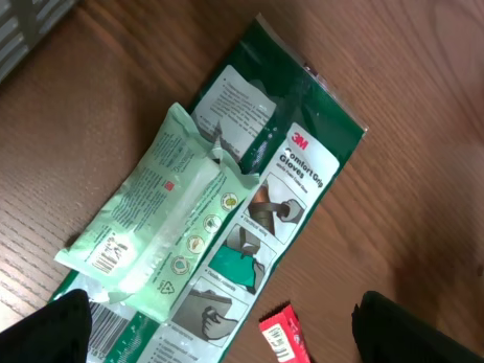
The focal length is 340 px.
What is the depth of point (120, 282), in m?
0.220
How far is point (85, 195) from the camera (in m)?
0.236
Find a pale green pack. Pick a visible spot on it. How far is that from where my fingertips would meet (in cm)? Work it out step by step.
Where the fingertips would meet: at (217, 309), depth ≈ 9.5 cm
Pale green pack: at (138, 250), depth ≈ 21.7 cm
Forward = object depth - fingertip depth = 21.7 - 9.5 = 12.2 cm
Right of the fingertips ≈ -5.2 cm
Down from the fingertips ≈ 0.6 cm
Straight-line distance = sqrt(forward^2 + right^2 + down^2) = sqrt(12.2^2 + (-5.2)^2 + 0.6^2) = 13.3 cm
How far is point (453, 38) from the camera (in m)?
0.344
